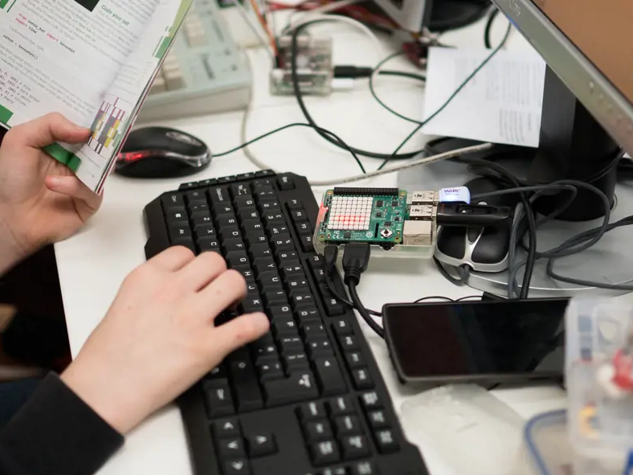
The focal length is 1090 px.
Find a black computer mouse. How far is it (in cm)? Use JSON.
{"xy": [161, 154], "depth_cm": 102.9}
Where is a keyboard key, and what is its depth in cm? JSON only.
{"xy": [291, 389], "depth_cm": 79.9}
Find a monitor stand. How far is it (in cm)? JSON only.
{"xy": [587, 264], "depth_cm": 91.6}
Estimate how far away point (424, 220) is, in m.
0.920
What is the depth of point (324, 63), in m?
1.188
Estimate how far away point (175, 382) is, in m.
0.805
